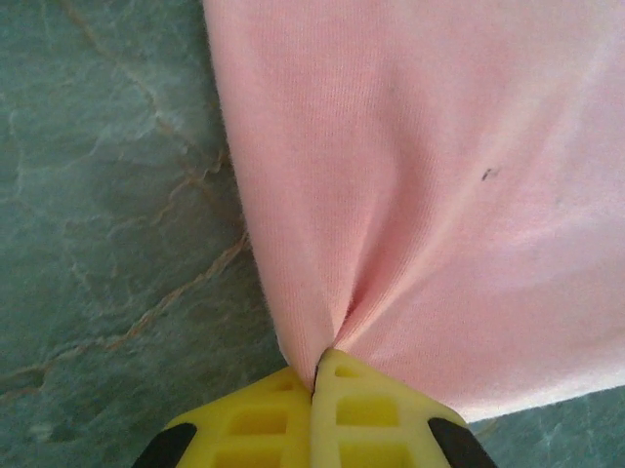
1. Find the pink cloth and give the pixel.
(420, 195)
2. Estimate depth: point (508, 253). In inches, please. No need to be exact. Say it as you would aloud.
four inches
